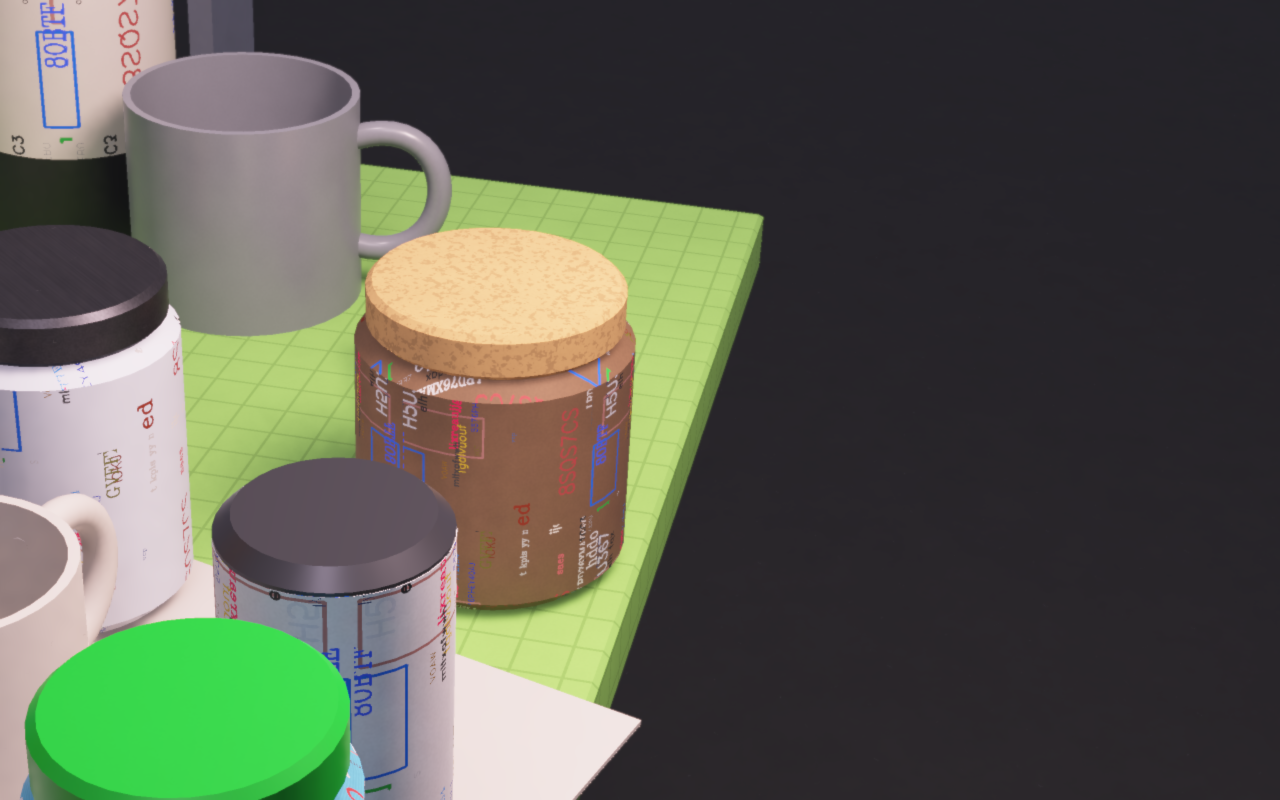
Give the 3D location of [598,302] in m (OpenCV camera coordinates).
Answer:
(-0.013, -0.030, 0.637)

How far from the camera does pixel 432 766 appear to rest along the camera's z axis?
1.543ft

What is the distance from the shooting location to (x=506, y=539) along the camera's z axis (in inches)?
25.28

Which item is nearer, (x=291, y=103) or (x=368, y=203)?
(x=291, y=103)

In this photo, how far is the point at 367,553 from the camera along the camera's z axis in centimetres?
43.9

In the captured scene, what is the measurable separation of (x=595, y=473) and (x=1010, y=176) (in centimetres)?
274.6

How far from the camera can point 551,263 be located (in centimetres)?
66.0

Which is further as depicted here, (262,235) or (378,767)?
(262,235)

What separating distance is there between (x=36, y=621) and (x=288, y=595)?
113mm

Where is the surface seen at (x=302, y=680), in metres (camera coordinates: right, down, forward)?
(-0.062, 0.051, 0.383)

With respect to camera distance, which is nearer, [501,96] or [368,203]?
[368,203]

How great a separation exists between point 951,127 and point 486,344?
2.952 m

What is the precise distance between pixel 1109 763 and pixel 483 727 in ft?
4.915

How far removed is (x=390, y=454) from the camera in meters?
0.640

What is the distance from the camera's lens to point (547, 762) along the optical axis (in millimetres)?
593

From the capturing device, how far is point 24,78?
0.843 meters

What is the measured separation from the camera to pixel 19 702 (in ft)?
1.707
